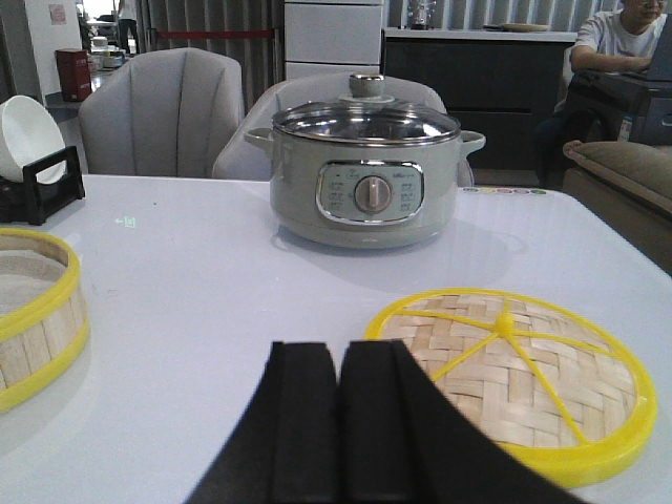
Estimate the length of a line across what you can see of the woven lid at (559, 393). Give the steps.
True size ≈ 21.6 cm
Edge pixels: (429, 291), (638, 455)
Apparent size = sqrt((638 - 429)^2 + (455 - 291)^2) = 266 px
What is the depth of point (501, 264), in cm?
61.5
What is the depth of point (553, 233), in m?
0.711
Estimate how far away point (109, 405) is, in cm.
37.8
